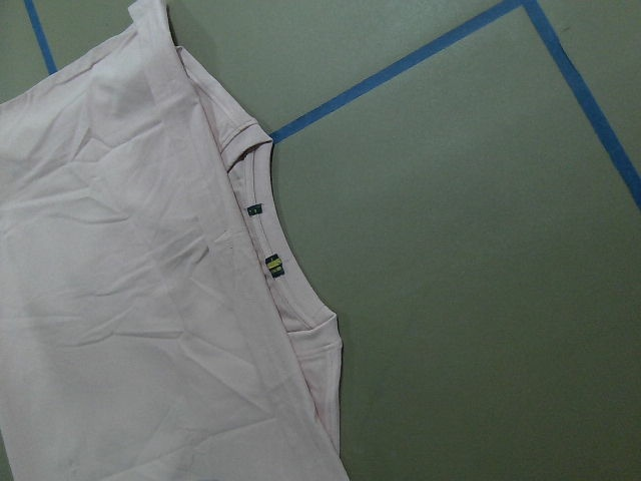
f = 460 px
distance camera the point at (543, 102)
(in centimeters) Number only.
33.0
Straight-line distance, the point at (597, 364) to the point at (425, 24), in centimeters? Number only.
27.5
Work out how far the point at (329, 279) is from the camera's viewpoint. (in centimeters) Number only.
36.6
What distance separates the point at (449, 51) from the camera, in centimeters? Number only.
35.1
I want the one farther from the camera, the point at (98, 310) or the point at (597, 364).
point at (98, 310)
